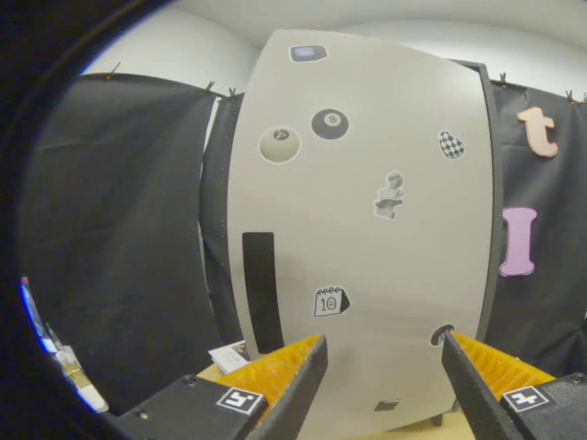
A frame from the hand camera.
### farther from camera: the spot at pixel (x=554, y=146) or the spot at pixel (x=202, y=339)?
the spot at pixel (x=202, y=339)

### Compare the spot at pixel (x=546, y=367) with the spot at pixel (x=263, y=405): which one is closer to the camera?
the spot at pixel (x=263, y=405)

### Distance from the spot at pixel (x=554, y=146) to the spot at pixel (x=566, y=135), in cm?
12.0 cm

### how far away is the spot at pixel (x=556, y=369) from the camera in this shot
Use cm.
44.1 cm

